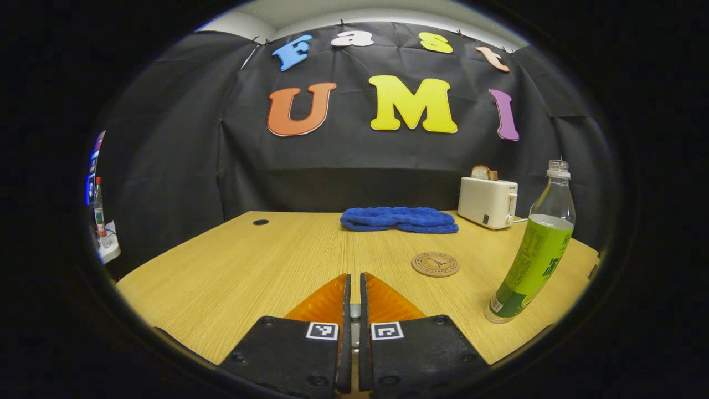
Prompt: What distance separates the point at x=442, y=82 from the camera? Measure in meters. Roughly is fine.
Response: 0.50

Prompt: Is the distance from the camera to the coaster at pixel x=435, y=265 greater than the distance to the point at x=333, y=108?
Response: No

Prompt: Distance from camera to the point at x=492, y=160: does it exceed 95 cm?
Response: No

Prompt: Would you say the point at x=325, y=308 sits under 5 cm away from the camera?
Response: No

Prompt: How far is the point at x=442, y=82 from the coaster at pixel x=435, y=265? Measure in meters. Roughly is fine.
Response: 0.76

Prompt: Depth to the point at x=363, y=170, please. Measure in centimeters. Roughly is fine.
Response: 59

